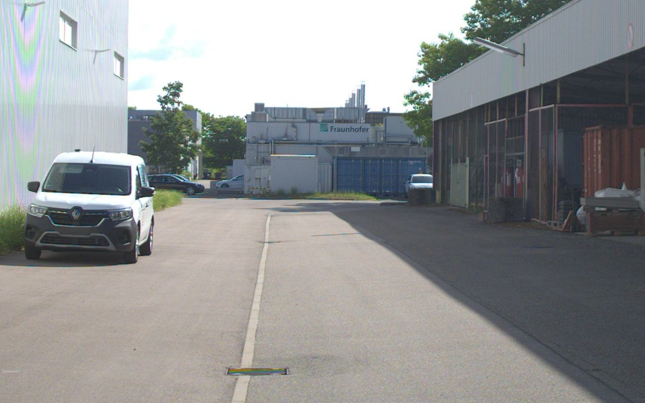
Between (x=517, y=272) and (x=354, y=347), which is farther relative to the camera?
(x=517, y=272)

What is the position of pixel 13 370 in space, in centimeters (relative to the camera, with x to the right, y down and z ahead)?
(-237, 129, 1152)

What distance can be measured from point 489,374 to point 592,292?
7.43 metres

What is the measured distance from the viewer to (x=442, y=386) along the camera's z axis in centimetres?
1106

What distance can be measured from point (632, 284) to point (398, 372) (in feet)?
29.2

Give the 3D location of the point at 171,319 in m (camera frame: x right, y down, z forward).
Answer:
(-1.60, 1.24, 15.96)

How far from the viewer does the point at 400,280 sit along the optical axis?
2109 cm

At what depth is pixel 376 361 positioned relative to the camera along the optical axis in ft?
41.2

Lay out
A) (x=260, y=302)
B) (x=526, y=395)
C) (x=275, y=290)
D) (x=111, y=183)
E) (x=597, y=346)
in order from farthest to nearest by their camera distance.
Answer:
(x=111, y=183), (x=275, y=290), (x=260, y=302), (x=597, y=346), (x=526, y=395)

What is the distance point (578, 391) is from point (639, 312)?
568cm

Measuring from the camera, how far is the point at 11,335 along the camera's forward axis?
13742 millimetres

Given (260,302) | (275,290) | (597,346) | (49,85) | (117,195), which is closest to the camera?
(597,346)

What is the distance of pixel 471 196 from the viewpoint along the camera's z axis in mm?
63112

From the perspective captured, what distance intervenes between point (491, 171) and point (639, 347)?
44.9m

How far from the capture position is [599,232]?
112 ft

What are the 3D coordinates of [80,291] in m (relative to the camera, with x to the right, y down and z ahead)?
(-3.01, 1.11, 18.64)

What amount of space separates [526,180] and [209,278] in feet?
90.8

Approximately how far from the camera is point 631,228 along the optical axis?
1321 inches

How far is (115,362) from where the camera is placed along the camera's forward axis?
12.3 m

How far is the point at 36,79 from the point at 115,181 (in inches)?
638

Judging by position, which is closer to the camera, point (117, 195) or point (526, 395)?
point (526, 395)

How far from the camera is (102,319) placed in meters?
15.5

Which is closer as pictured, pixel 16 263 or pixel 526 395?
pixel 526 395
